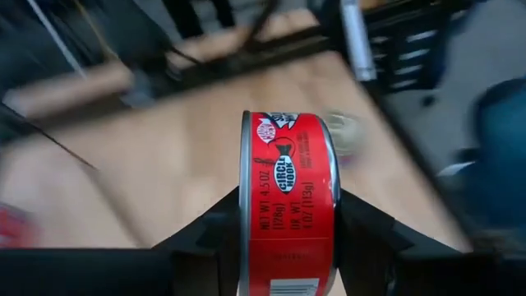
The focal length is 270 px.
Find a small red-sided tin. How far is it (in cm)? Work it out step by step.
Location: (289, 182)
Edge pixels: (240, 203), (336, 203)
Apparent span = 336 − 240 = 96 px
Physical span ≈ 3.1 cm
Depth = focal length × physical span ÷ apparent span = 270 × 3.1 ÷ 96 = 8.7 cm
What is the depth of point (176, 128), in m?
0.493
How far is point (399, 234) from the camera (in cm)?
6.5
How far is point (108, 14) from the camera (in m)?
0.415
